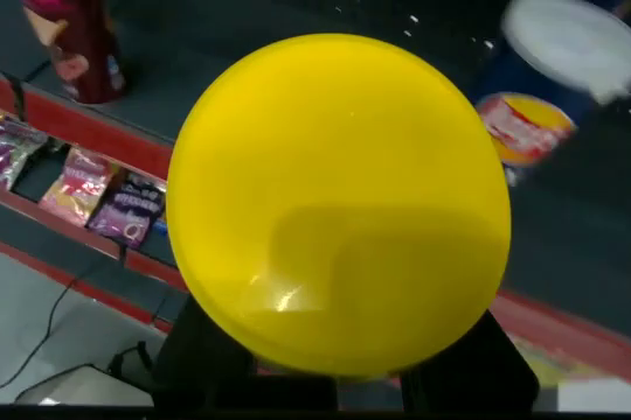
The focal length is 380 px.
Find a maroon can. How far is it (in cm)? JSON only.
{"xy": [70, 22], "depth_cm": 31.1}
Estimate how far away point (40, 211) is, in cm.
78.3
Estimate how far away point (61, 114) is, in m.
0.405
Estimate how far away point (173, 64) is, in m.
0.442
